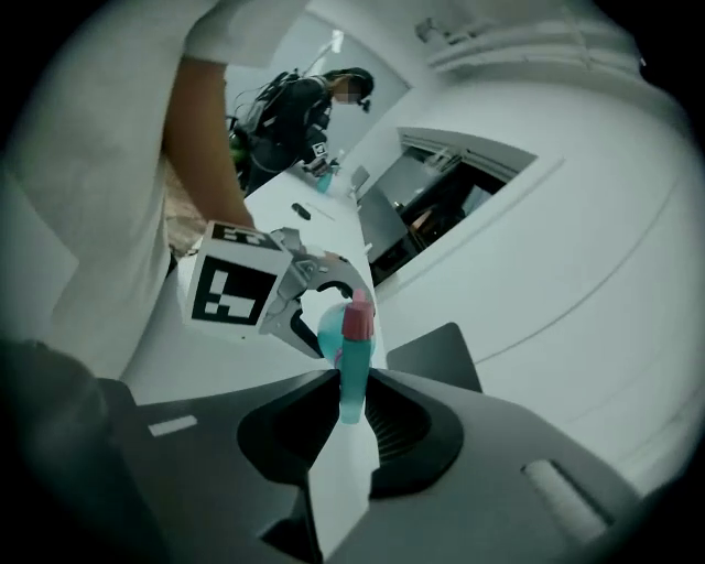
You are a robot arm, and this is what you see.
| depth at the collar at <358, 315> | 87 mm |
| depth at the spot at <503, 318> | 439 mm |
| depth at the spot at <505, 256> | 496 mm |
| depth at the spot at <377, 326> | 586 mm |
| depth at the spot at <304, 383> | 80 mm |
